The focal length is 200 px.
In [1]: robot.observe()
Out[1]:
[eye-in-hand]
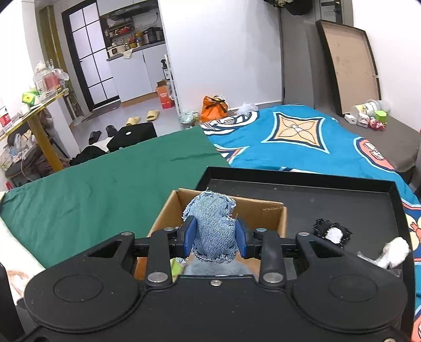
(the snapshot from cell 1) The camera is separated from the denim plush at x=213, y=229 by 13 centimeters.
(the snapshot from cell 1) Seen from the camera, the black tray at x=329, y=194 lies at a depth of 33 centimeters.
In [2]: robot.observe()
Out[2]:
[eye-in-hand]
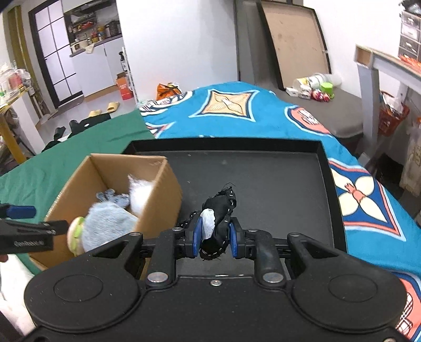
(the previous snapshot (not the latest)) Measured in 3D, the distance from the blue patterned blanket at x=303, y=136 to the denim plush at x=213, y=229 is 45 centimeters.
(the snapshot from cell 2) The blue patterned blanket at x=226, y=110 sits 53 centimeters from the camera.
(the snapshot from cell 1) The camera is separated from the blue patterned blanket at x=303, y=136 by 49 centimeters.
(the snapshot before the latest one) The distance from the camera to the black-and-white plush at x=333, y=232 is 25 centimeters.
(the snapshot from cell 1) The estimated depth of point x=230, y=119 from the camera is 63 centimeters.
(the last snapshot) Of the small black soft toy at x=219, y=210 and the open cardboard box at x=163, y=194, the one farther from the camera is the open cardboard box.
